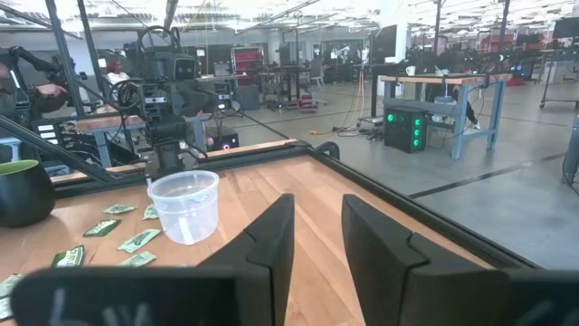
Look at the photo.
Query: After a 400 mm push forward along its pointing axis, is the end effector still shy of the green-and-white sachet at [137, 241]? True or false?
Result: false
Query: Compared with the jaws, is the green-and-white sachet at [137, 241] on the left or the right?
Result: left
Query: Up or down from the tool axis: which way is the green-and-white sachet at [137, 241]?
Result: down
